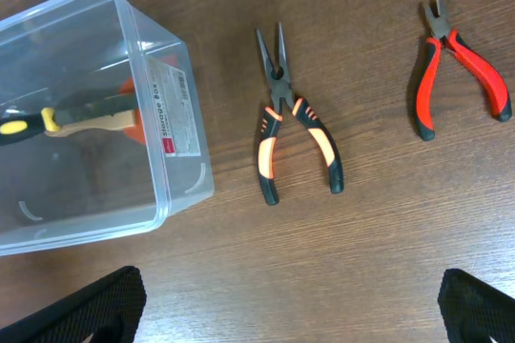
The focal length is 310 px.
Question: Does the red-handled pliers at pixel (x=477, y=65) lie left or right of the jaws? Reply in plain English.
Answer: To grasp the red-handled pliers at pixel (x=477, y=65), the jaws have to slide right.

Question: How much should the hand move up or down, in its own frame, to line up with the red-handled pliers at pixel (x=477, y=65), in centimeters? Roughly is fine. Reply in plain English.
Answer: From the hand camera's perspective, the red-handled pliers at pixel (x=477, y=65) are offset from the gripper centerline by 5 centimeters up.

Question: Determine if the end effector, advanced 23 centimeters along its pointing direction, would still be short of the red-handled pliers at pixel (x=477, y=65).
Answer: no

Question: sideways move needed to align with the container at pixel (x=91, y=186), in centimeters? Roughly is fine. Reply in plain English.
Answer: Laterally, the container lies away from the gripper tips by 24 centimeters left.

Question: Moving forward 60 centimeters along where it's aimed, does the hand stay short of the container?
Answer: no

